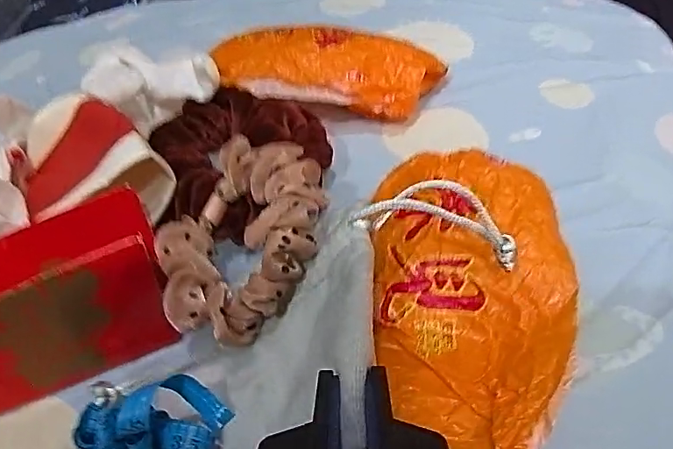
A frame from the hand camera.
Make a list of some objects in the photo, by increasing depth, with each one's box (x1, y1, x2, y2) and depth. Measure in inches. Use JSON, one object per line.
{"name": "red and white paper cup", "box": [23, 93, 175, 222], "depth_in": 8.8}
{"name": "dark red velvet scrunchie", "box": [149, 87, 333, 242], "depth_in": 8.8}
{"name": "crumpled white tissue", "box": [81, 43, 219, 137], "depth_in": 9.0}
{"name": "orange plastic package", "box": [210, 25, 447, 121], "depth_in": 10.6}

